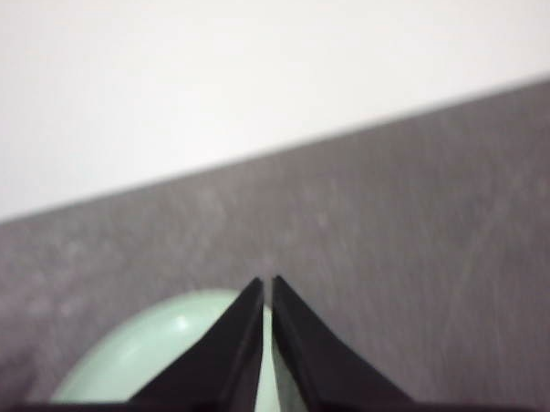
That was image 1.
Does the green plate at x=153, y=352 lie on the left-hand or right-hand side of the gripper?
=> Left
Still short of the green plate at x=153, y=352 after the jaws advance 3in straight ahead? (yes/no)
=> Yes
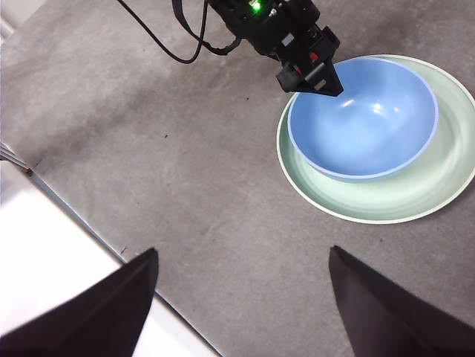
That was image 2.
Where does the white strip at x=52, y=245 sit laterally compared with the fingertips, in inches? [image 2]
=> 9.6in left
